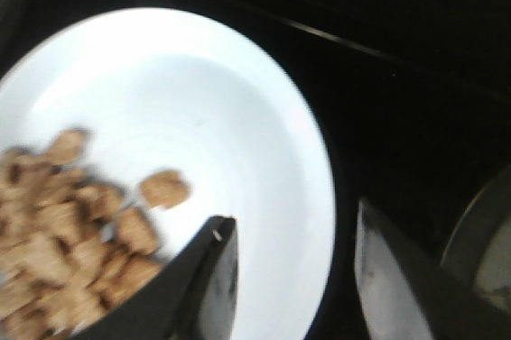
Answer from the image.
Operator: The plate at (167, 87), left of the hand or right of it?
(A) left
(B) right
Robot: A
Operator: Determine the vertical component, in the gripper camera image, of the plate at (167, 87)'s offset from the gripper's pointing line.
Robot: up 1 cm
Operator: Along the direction of approach, how far does the plate at (167, 87) lie ahead of the tips?
(A) 25 cm
(B) 11 cm
Robot: B
